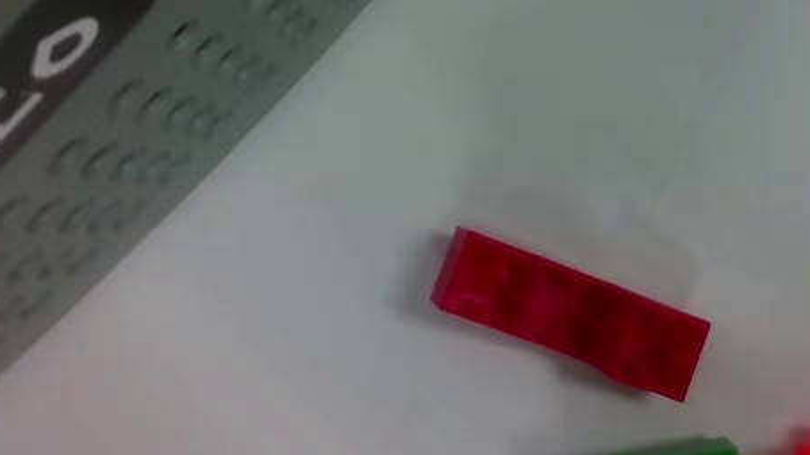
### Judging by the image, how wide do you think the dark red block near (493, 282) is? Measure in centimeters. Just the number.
1.5

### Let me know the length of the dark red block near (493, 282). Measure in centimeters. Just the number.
4.9

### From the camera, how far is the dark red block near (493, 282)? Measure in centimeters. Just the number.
20.3

